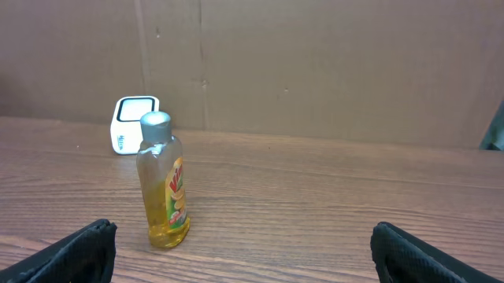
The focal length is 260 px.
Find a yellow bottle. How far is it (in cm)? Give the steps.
Pixel: (160, 152)
Edges: (140, 181), (182, 177)
Size in the image = √((182 - 140)² + (181 - 177)²) = 42 px
True size ≈ 4.7 cm
Depth = focal length · true size / size in the image = 260 · 4.7 / 42 = 29.1 cm
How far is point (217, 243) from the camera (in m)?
0.32
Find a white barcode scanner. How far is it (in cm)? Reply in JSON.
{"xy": [134, 106], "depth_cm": 54.7}
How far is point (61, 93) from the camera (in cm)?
65.9
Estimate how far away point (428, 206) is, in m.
0.40
